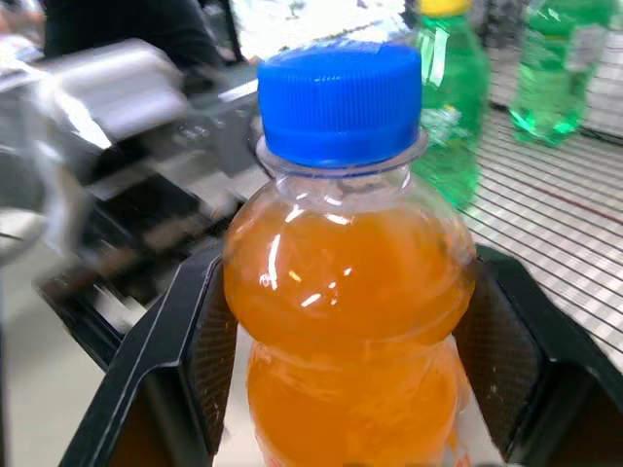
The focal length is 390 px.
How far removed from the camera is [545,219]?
10.94 inches

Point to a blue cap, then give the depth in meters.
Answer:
(339, 98), 0.057 meters

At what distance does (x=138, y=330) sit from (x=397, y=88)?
5.8 centimetres

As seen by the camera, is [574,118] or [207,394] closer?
[207,394]

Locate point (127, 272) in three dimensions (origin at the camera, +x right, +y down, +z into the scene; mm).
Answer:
(-73, 16, 155)

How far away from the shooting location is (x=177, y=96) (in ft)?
0.441

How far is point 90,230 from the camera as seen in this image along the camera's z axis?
0.505 feet

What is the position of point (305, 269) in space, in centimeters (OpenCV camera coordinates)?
(0.0, 0.7, 7.0)

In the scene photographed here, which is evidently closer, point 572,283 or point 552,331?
point 552,331

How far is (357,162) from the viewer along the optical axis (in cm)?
6.3

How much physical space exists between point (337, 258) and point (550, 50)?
337 mm

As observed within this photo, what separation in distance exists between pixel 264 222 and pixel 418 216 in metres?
0.029

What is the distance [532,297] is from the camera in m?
0.068

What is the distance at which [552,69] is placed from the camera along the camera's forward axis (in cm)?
31.0

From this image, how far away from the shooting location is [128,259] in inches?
5.93

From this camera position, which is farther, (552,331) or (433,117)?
(433,117)

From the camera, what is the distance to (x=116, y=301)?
0.512 ft
